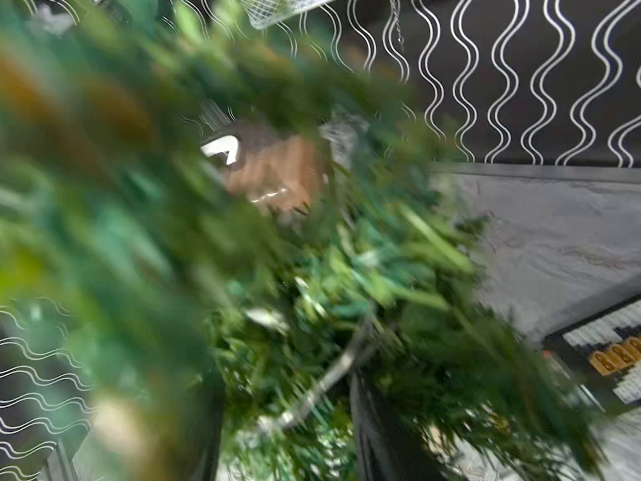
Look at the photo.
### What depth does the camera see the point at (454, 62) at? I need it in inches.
About 14.4 inches.

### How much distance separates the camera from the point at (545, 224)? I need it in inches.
About 14.5 inches.

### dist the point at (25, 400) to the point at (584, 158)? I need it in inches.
About 38.6 inches.

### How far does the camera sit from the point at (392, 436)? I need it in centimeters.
About 7.2 centimeters.

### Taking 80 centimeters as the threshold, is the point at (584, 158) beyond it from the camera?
No.

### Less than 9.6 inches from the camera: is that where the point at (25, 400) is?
No.

